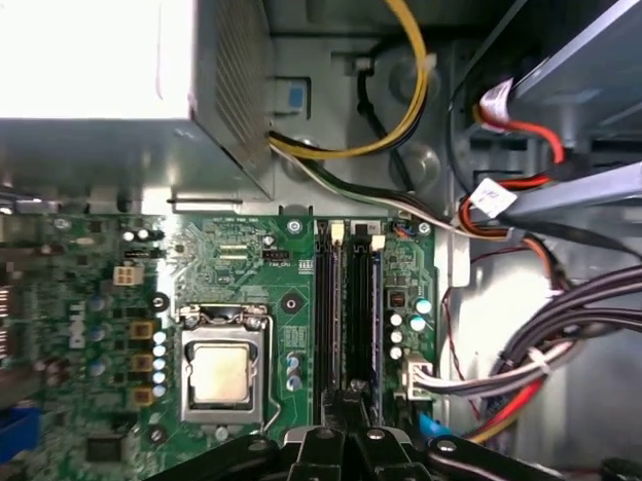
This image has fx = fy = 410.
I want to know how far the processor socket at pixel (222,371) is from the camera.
Close to 22.1 centimeters.
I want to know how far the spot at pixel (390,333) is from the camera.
Close to 21.9 centimeters.
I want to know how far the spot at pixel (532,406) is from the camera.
Close to 24.5 centimeters.
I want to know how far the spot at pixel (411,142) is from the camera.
Close to 24.2 centimeters.
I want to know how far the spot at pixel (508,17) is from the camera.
Close to 18.1 centimeters.
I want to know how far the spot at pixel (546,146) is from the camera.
Close to 23.7 centimeters.
